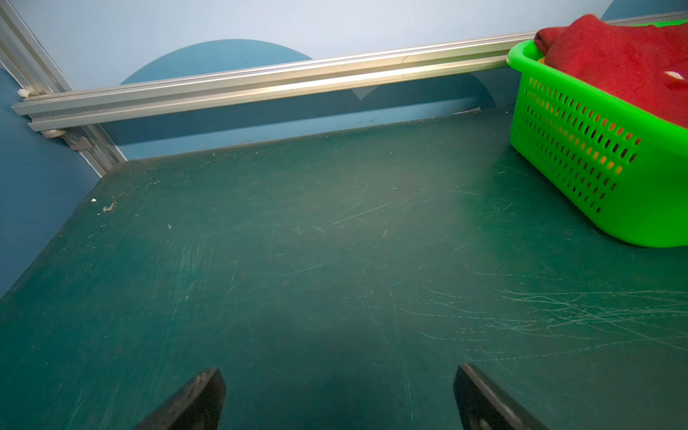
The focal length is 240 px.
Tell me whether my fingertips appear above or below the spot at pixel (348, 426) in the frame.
Above.
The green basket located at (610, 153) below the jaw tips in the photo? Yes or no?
No.
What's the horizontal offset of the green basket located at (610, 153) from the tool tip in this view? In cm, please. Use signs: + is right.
20.5
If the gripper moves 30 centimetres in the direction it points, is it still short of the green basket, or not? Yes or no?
No.
